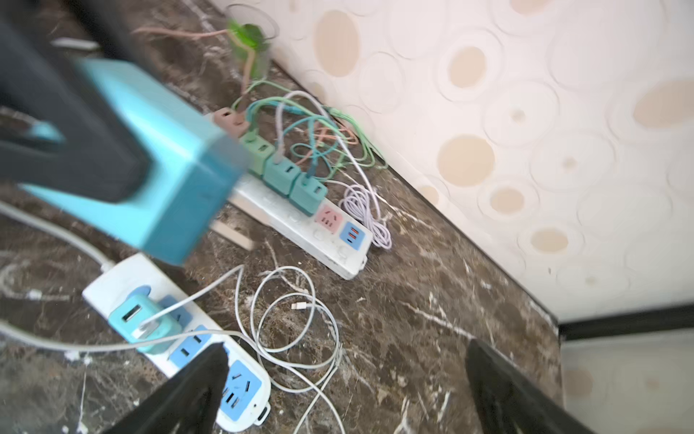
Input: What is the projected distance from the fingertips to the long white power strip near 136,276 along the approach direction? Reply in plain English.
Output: 11.8cm from the fingertips.
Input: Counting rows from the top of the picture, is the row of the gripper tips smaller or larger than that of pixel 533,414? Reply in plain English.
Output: The row number is smaller for the gripper tips.
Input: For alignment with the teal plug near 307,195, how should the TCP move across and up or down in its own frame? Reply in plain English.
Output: Move 5.2cm left and 2.9cm down.
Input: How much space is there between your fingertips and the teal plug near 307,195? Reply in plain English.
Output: My estimate: 23.5cm.
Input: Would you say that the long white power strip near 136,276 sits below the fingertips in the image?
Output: No.
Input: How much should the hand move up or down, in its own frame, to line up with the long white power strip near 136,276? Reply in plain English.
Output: Go 6.4cm down.
